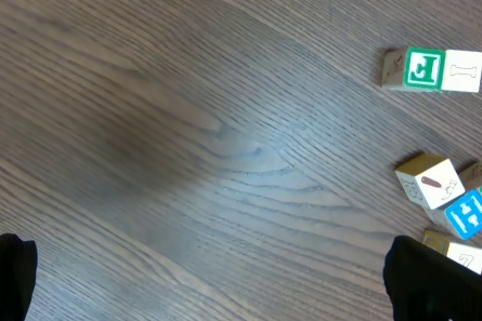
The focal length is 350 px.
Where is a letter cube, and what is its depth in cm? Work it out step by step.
Pixel: (428, 177)
Edge pixels: (417, 156), (442, 204)
Span in pixels = sqrt((442 - 417)^2 + (204 - 156)^2) = 54 px
Real span ≈ 4.2 cm
Depth = focal length * real span / span in pixels = 350 * 4.2 / 54 = 27.2 cm
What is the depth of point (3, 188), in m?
0.29
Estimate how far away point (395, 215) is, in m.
0.30
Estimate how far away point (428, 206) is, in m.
0.27
